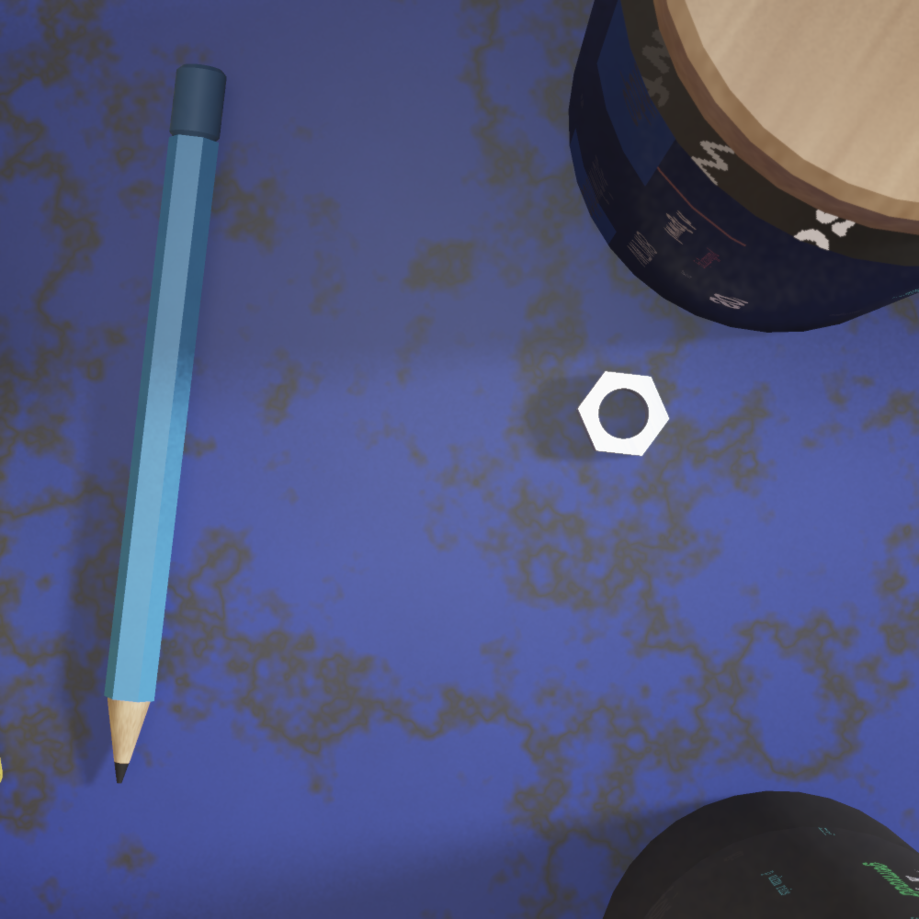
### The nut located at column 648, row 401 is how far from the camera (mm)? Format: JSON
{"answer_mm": 374}

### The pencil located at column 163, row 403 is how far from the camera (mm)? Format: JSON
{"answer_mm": 373}

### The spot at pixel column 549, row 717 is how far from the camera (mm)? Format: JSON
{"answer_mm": 382}

